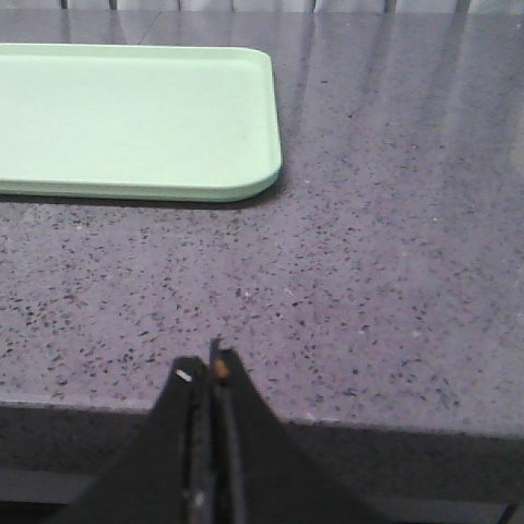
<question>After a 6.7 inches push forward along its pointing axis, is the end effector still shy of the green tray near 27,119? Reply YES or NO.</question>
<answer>YES</answer>
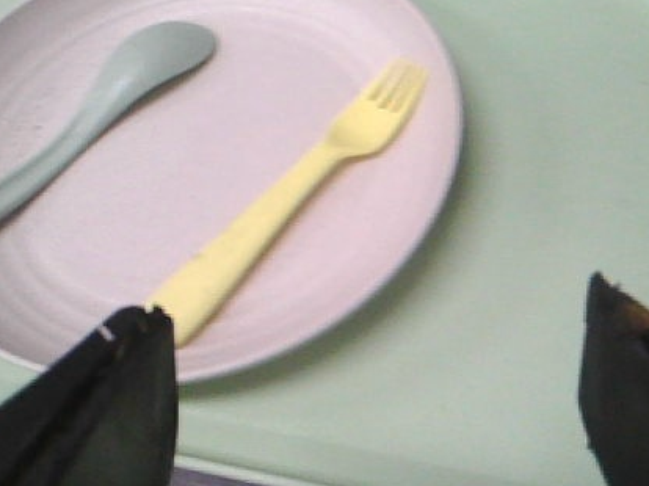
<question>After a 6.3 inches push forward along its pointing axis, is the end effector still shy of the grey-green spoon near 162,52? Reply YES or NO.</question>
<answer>YES</answer>
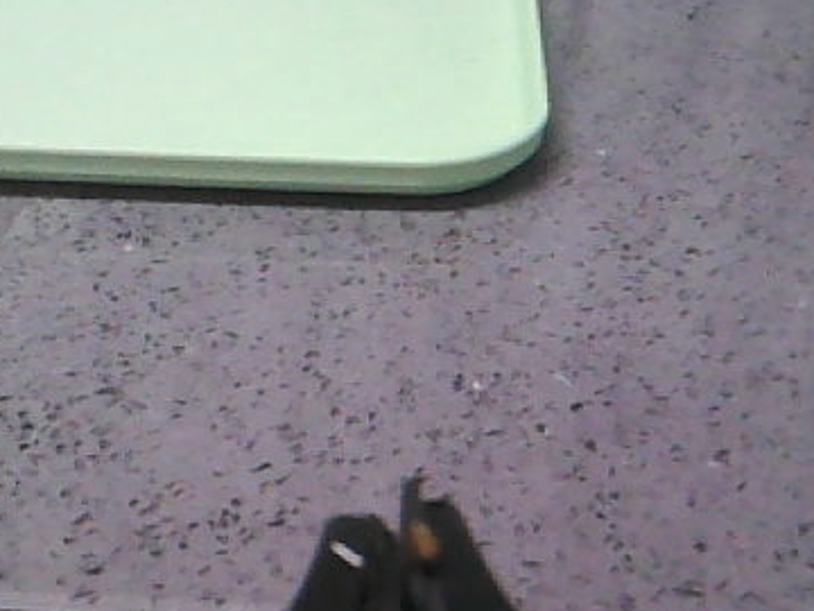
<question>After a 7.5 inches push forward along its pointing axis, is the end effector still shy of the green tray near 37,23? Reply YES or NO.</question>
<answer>YES</answer>
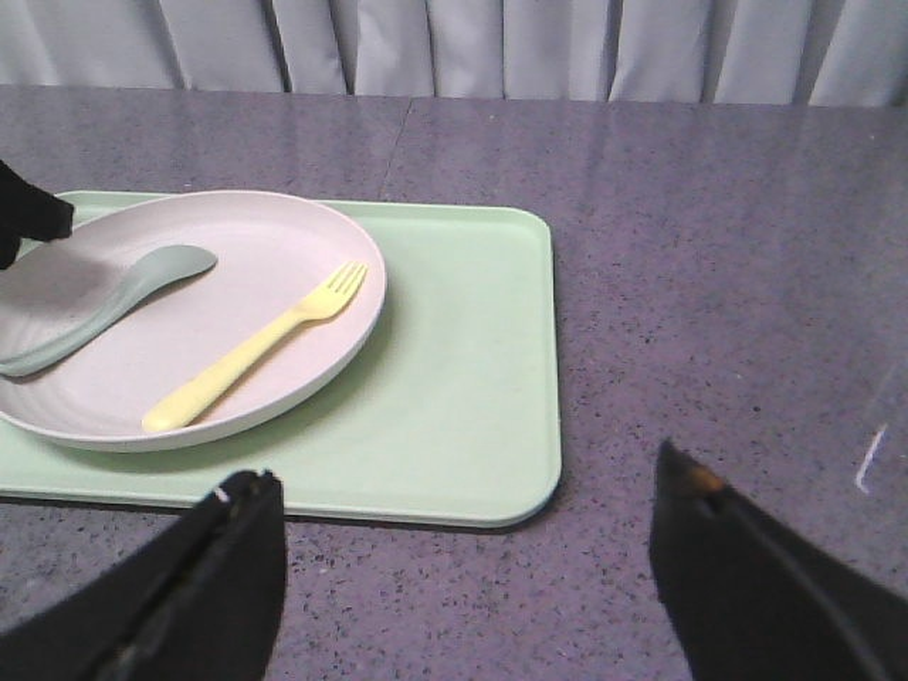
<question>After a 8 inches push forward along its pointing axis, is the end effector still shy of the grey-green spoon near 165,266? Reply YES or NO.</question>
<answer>YES</answer>
